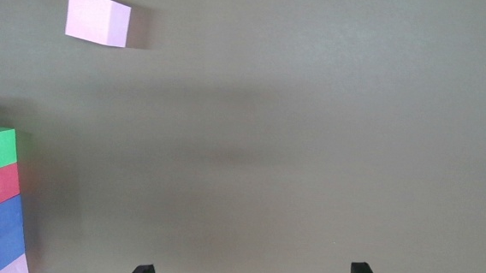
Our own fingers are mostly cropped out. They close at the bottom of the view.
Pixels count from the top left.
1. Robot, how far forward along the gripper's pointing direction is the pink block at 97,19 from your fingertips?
0.32 m.
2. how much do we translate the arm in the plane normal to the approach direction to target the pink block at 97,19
0.24 m left, 0.21 m up.
